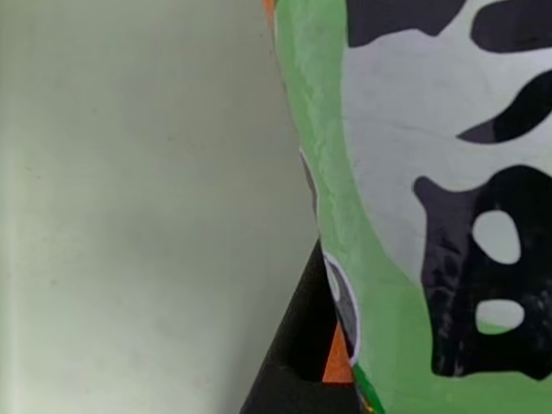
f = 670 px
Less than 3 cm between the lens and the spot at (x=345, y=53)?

No.

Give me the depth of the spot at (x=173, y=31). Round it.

14 cm.

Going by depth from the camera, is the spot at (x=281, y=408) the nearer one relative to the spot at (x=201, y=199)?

Yes.

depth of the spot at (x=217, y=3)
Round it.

13 cm.

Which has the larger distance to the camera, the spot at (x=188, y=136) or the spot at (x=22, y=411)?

The spot at (x=22, y=411).

